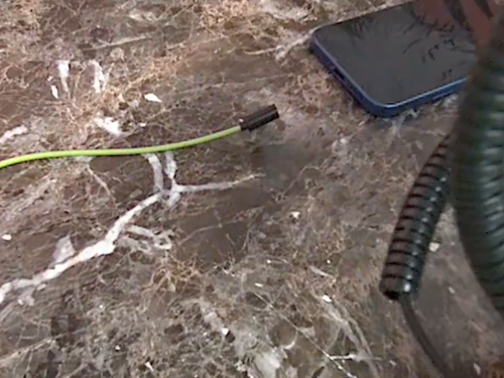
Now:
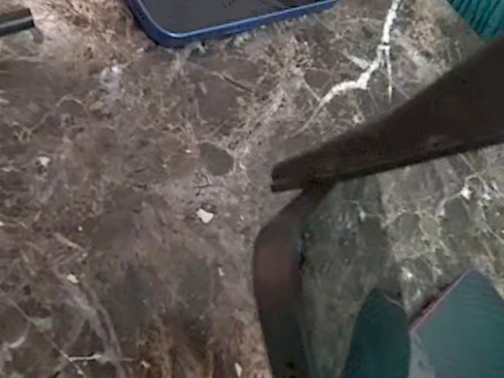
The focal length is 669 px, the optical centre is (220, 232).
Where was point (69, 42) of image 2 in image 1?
[305, 126]
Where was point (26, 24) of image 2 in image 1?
[271, 117]
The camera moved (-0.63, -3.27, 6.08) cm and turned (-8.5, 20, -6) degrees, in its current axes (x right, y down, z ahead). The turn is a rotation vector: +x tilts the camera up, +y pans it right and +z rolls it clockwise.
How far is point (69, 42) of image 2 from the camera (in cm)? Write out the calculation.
Same point in image 1: (305, 126)
Lens distortion: small, but non-square pixels can throw off triangulation
Estimated depth ≈ 28.2 cm
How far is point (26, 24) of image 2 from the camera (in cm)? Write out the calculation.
Same point in image 1: (271, 117)
Lens distortion: small, but non-square pixels can throw off triangulation
Estimated depth ≈ 25.5 cm
